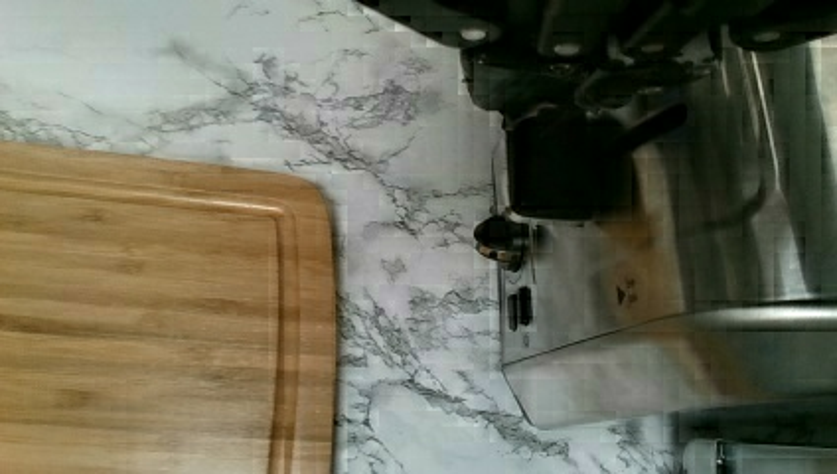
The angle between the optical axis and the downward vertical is 19 degrees.
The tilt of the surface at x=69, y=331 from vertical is 90 degrees.
